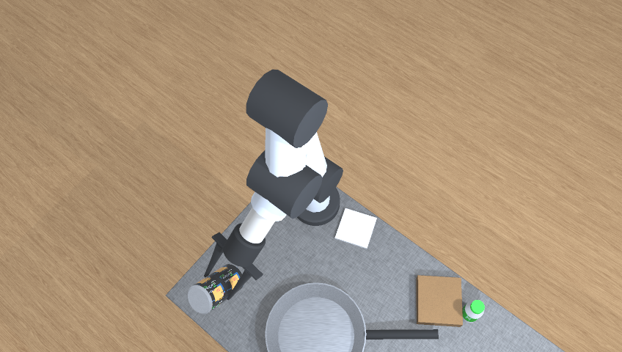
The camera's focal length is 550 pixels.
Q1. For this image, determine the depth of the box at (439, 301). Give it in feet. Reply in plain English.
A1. Estimated at 4.4 feet.

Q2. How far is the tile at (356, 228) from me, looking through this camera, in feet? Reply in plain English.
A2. Roughly 4.8 feet from the viewpoint.

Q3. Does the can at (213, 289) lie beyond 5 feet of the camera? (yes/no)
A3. No

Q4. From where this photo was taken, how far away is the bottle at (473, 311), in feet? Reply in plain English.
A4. Looks like 4.2 feet.

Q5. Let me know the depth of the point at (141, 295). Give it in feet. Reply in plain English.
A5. It's 7.5 feet away.

